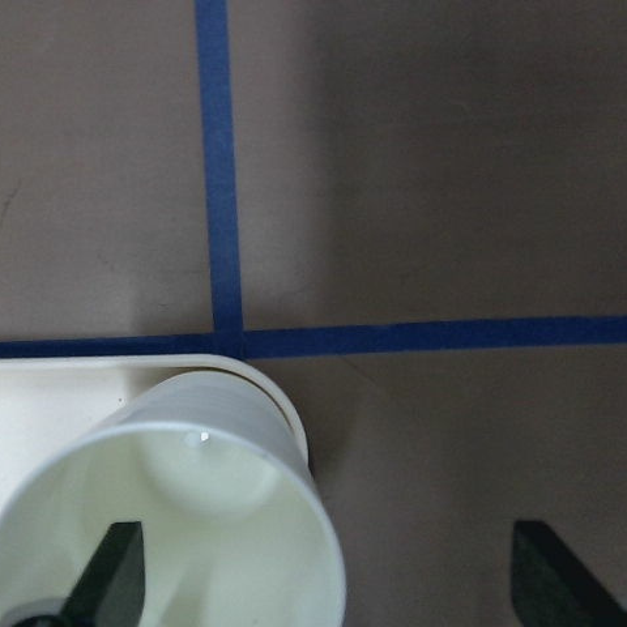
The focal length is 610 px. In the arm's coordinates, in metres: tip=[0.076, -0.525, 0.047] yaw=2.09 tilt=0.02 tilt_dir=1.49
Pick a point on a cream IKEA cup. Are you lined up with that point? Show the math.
Cream IKEA cup: pixel (186, 491)
Spot straight below the gripper: (321, 461)
Offset right in the image ~ -0.047 m
Offset up in the image ~ -0.010 m
Image right, in the arm's axes = (cos(yaw), sin(yaw)) = (cos(2.09), sin(2.09)) = (-0.496, 0.868)
Image up, in the arm's axes = (-sin(yaw), cos(yaw)) = (-0.868, -0.496)
Move = offset right * image right + offset up * image up = -0.047 * (-0.496, 0.868) + (-0.010) * (-0.868, -0.496) = (0.032, -0.036) m
New position = tip + move = (0.076, -0.525) + (0.032, -0.036) = (0.108, -0.561) m
Length of the move = sqrt(0.032**2 + (-0.036)**2) = 0.048 m
Lined up (within 0.02 m)? 0.048 >= 0.02, so no
